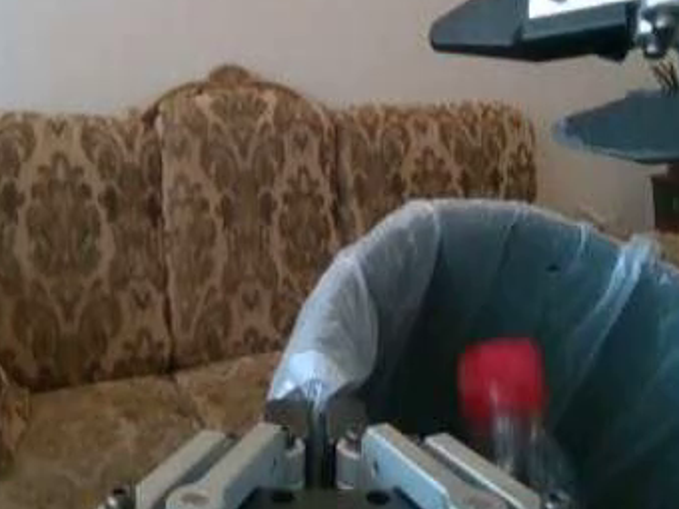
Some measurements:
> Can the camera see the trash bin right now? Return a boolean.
true
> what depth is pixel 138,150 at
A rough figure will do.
1.7 m
